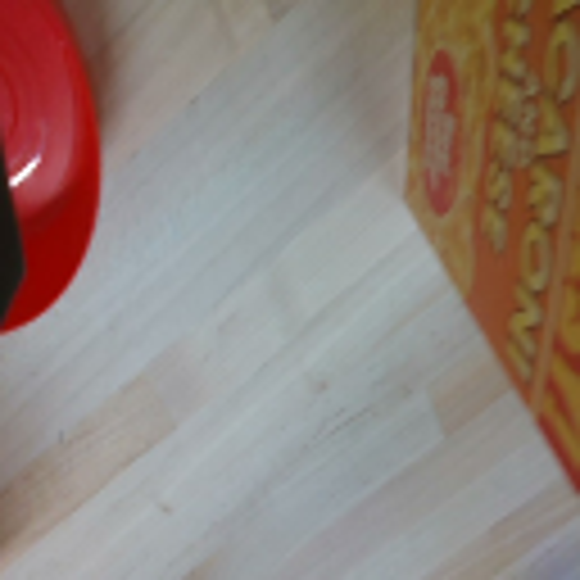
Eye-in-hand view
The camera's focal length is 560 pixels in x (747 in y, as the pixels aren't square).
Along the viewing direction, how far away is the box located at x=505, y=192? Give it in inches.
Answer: Roughly 7.7 inches.
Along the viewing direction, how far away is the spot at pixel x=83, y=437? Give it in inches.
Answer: Roughly 12.6 inches.
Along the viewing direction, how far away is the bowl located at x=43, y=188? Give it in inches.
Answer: Roughly 10.5 inches.
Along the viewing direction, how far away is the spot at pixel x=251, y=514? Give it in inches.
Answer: Roughly 14.0 inches.
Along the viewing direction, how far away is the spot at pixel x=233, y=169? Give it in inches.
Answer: Roughly 11.0 inches.
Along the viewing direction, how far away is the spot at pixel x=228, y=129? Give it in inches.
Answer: Roughly 10.7 inches.
